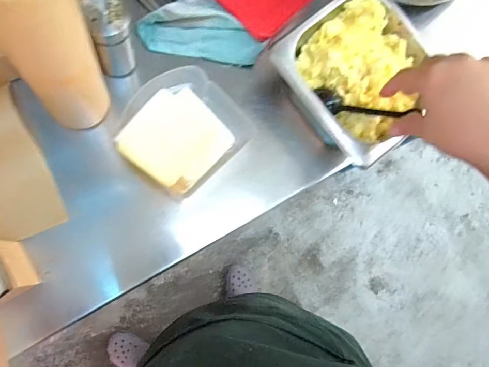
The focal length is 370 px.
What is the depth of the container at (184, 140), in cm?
41.8
